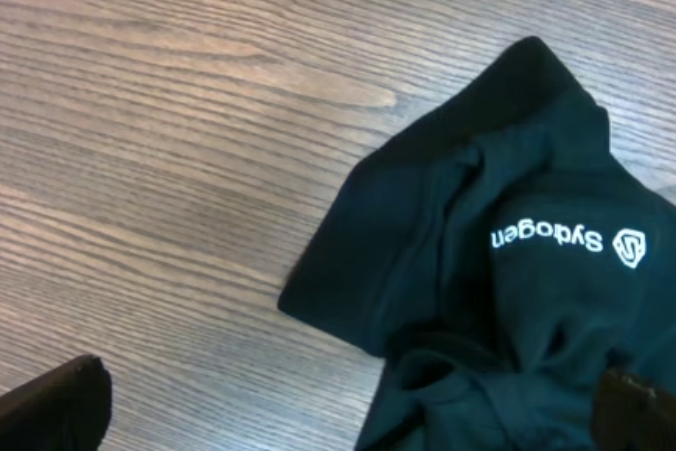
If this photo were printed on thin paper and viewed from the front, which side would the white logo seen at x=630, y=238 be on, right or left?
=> right
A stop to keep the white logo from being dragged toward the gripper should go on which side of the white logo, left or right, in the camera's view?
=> left
